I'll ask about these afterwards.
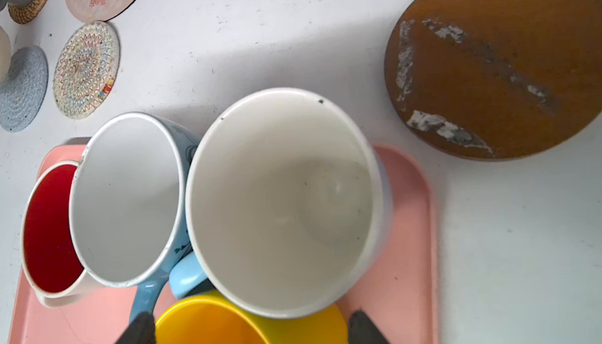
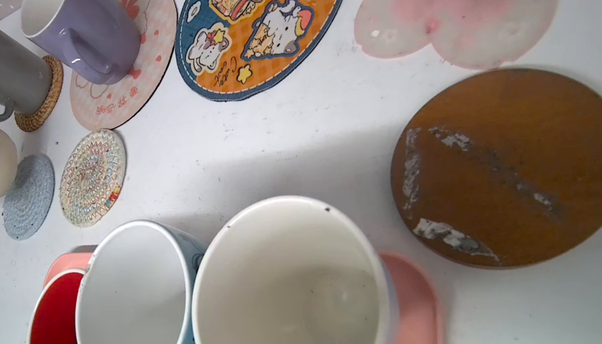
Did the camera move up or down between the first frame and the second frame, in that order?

up

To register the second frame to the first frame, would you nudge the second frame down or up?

up

